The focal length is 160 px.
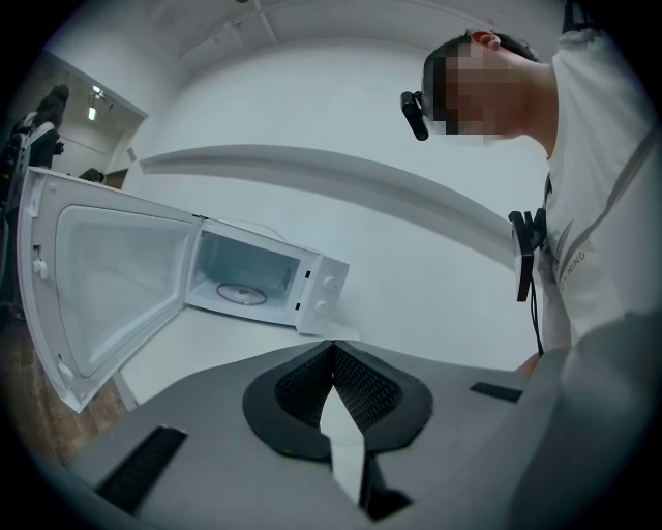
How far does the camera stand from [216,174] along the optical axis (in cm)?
91.4

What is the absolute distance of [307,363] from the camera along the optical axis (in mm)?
77

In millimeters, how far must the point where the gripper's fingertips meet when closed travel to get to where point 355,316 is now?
689

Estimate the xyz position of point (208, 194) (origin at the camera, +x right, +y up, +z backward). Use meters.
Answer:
(-0.919, 0.531, -0.920)

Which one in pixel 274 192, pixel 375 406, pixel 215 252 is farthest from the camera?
pixel 274 192

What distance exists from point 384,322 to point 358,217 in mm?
544

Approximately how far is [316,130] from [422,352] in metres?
1.260

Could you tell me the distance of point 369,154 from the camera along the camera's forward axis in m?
0.593

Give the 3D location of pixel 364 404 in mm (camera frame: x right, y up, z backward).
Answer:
(18, -78, -70)

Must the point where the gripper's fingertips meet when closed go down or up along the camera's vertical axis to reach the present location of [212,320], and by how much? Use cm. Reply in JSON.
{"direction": "down", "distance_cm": 9.6}

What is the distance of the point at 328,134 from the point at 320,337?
0.882m

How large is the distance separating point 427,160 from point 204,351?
995 mm

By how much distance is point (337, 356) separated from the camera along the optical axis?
98 mm

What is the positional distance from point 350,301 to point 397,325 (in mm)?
273

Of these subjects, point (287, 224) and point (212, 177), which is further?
point (212, 177)

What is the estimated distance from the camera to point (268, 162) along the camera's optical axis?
84.5 cm

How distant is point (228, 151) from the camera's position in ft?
2.623

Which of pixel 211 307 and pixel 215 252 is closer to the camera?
pixel 211 307

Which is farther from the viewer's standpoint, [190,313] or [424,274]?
[424,274]

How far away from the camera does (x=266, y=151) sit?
29.21 inches

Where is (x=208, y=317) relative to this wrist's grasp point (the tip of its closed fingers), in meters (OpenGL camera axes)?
(-0.349, -0.089, -0.242)

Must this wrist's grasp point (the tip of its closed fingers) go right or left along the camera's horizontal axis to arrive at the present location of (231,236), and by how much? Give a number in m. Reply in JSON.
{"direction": "left", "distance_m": 0.269}

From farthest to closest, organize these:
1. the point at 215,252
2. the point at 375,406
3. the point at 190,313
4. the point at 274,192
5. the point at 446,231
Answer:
the point at 274,192, the point at 446,231, the point at 215,252, the point at 190,313, the point at 375,406

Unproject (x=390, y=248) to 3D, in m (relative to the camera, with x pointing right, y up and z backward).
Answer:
(0.287, 0.082, -0.740)

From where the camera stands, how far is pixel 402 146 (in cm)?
57.0

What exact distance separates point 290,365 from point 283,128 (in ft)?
3.292

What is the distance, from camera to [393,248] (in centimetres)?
73.8
